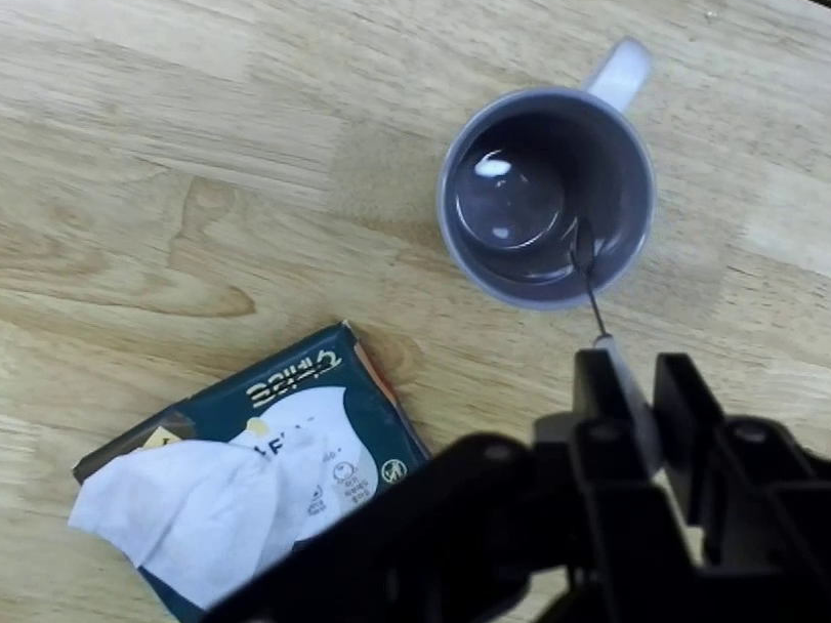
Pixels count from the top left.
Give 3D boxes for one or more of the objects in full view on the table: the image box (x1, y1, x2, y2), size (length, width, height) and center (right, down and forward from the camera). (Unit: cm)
gray mug: [438, 39, 655, 309], [10.2, 8.3, 12.6], [5.1, -6.3, 34.4] cm

